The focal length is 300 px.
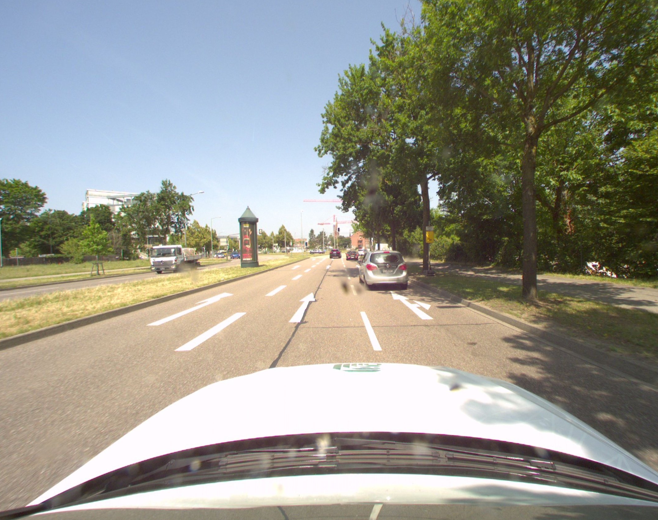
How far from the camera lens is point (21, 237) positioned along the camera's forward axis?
245 feet

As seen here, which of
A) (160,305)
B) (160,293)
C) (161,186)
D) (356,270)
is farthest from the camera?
(161,186)

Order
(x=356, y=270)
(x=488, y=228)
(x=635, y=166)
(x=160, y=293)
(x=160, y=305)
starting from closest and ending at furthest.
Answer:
(x=160, y=305)
(x=160, y=293)
(x=635, y=166)
(x=488, y=228)
(x=356, y=270)

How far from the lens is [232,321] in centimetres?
685

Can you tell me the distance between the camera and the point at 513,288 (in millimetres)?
9931

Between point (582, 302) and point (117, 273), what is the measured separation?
3763 cm

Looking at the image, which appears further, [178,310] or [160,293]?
[160,293]

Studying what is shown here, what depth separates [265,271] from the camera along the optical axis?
22.7m

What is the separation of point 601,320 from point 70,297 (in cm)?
1374

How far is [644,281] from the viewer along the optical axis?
30.4ft

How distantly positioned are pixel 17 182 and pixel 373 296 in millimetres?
99573

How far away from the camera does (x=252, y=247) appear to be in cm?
2670

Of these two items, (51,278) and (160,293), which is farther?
(51,278)

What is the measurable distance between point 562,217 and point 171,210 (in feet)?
123

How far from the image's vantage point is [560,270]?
1364 cm

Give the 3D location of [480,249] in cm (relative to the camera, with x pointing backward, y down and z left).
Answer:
(-1992, -75, -1054)

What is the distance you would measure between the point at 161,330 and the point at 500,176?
16.2 meters

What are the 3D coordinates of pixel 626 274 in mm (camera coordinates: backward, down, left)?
(-11159, 599, -12058)

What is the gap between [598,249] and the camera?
11.8m

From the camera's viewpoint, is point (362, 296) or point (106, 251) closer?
point (362, 296)

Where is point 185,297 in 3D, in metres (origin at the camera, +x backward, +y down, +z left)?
(-10.77, 1.27, 4.89)

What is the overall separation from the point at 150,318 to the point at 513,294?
969 centimetres

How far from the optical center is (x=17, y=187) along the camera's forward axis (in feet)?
242
